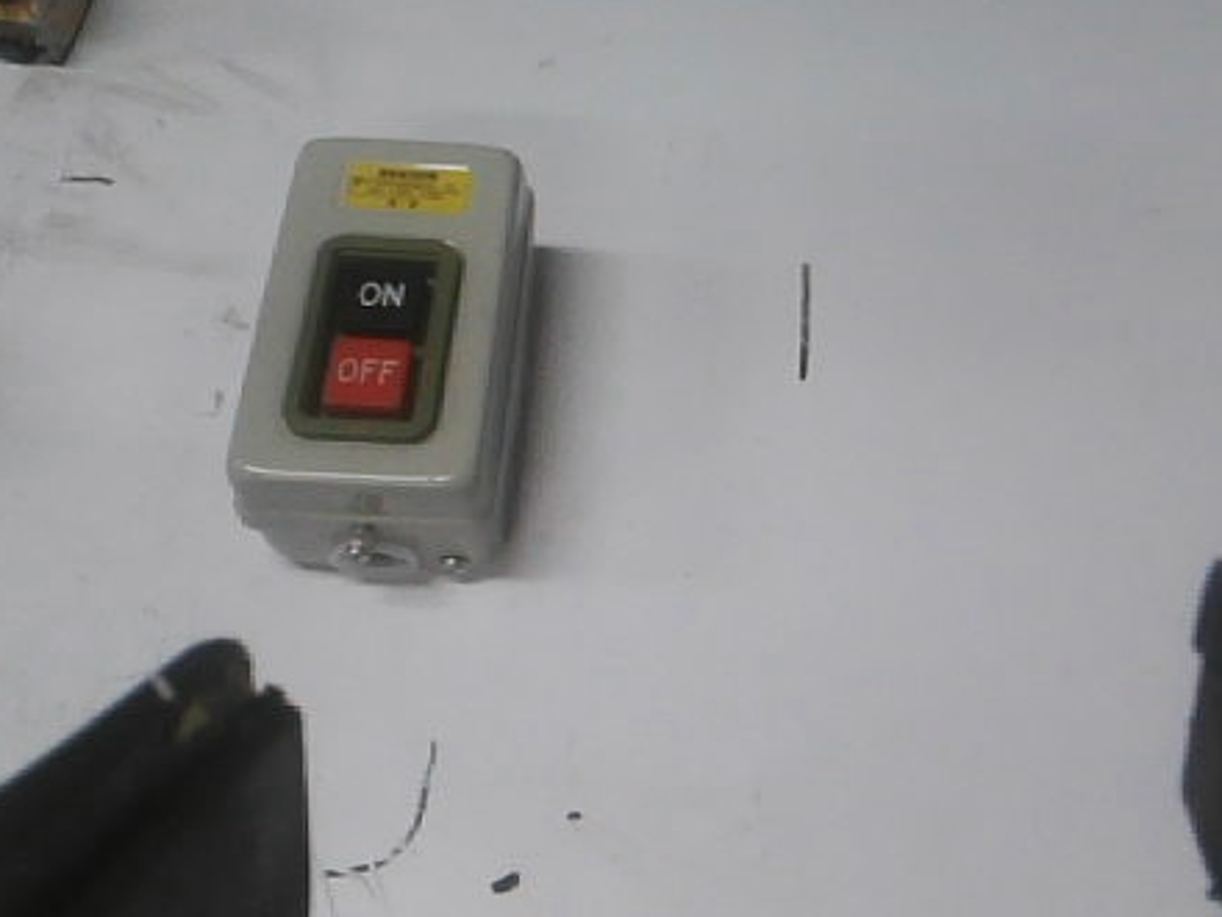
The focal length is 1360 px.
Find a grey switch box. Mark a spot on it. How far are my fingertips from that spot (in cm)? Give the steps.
Where the fingertips would meet: pixel (743, 729), depth: about 11.7 cm
Grey switch box: pixel (379, 359), depth: about 30.6 cm
Ahead = object depth - fingertip depth = 30.6 - 11.7 = 18.9 cm
Right of the fingertips: about -7.7 cm
Down from the fingertips: about -3.1 cm
Distance = sqrt(ahead^2 + right^2 + down^2) = sqrt(18.9^2 + (-7.7)^2 + (-3.1)^2) = 20.6 cm
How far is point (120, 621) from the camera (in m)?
0.328
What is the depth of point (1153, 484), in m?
0.358
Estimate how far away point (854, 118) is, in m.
0.418
